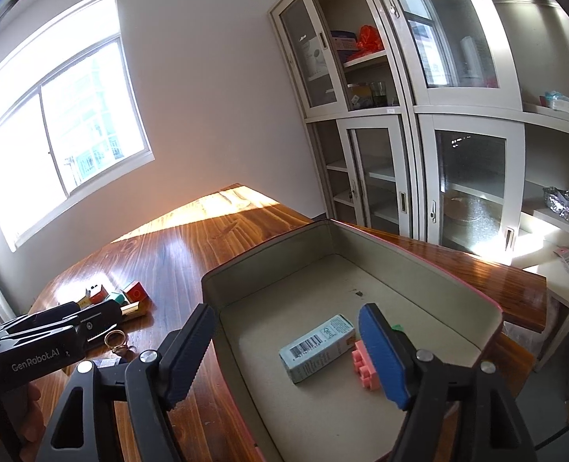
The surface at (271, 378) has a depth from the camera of 18.4 centimeters.
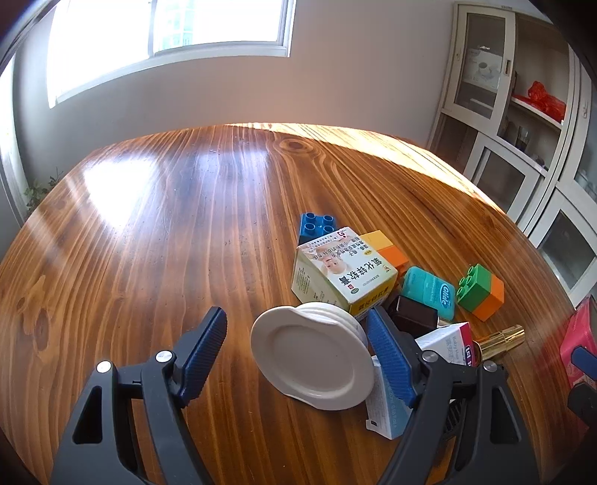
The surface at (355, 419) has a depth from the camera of 10.4 centimeters.
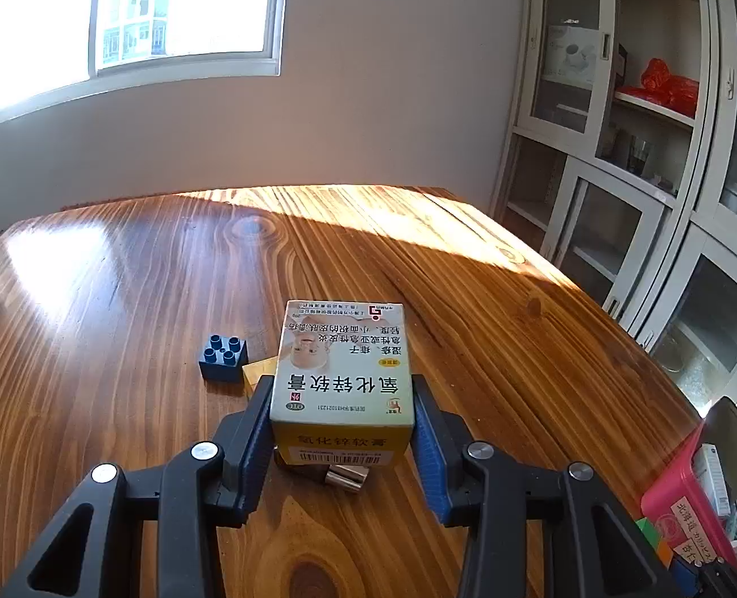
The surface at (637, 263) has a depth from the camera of 86.1 centimeters.
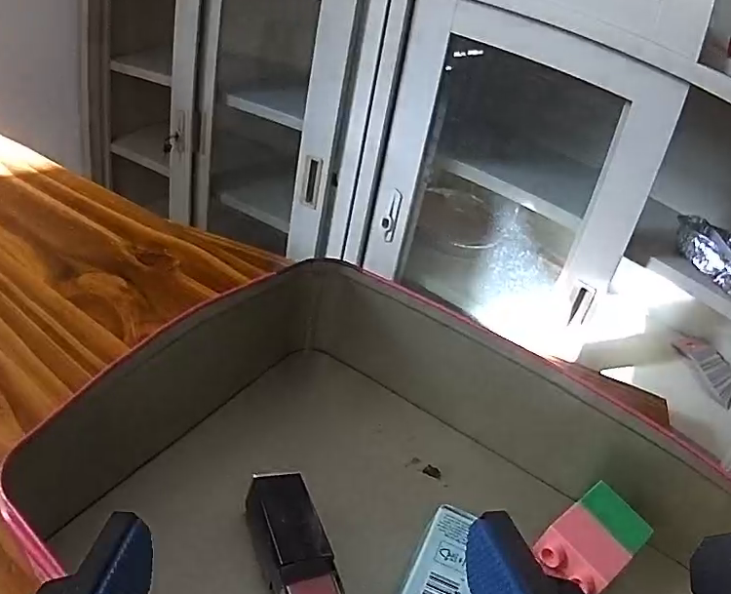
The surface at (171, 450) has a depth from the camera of 22.8 centimeters.
